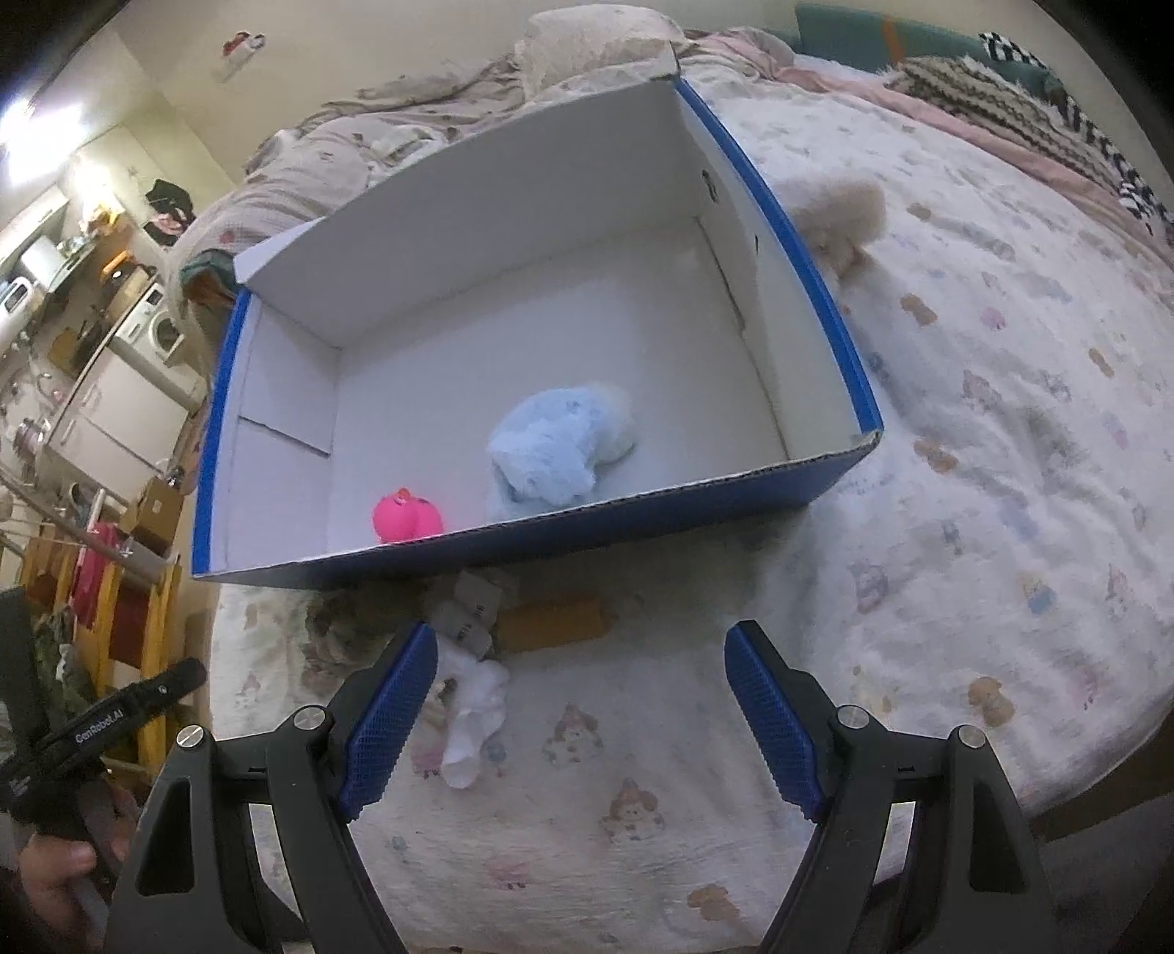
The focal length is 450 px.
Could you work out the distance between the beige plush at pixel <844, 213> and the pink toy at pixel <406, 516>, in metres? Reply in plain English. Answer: The actual distance between the beige plush at pixel <844, 213> and the pink toy at pixel <406, 516> is close to 0.339 m.
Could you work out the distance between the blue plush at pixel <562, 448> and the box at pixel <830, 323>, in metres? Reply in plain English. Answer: The actual distance between the blue plush at pixel <562, 448> and the box at pixel <830, 323> is close to 0.115 m.
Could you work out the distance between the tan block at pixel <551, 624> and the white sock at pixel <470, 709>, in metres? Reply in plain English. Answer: The actual distance between the tan block at pixel <551, 624> and the white sock at pixel <470, 709> is close to 0.059 m.
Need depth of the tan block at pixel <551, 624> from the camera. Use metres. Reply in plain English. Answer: Relative to the camera, the tan block at pixel <551, 624> sits at a depth of 0.222 m.
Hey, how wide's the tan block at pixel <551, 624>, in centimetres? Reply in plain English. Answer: From the image, the width of the tan block at pixel <551, 624> is estimated at 2.3 cm.
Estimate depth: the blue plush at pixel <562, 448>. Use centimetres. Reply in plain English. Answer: The camera sees the blue plush at pixel <562, 448> at a depth of 18.7 cm.
